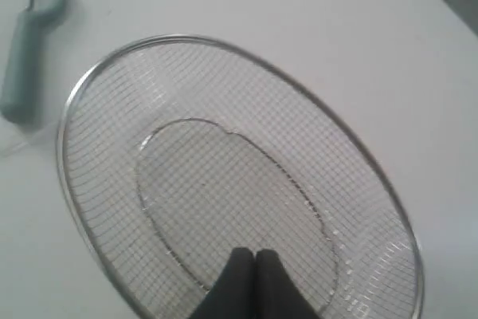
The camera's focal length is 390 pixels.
**How far does the peeler handle sit to either side of the jaws in cm?**
Left: 18.8 cm

**How far is it, along the gripper's heading, from the fingertips to the peeler handle in cm?**
23.6 cm

**Seen from my wrist camera, is the peeler handle above or below my line, and how far in cm?**
Up: 3.7 cm

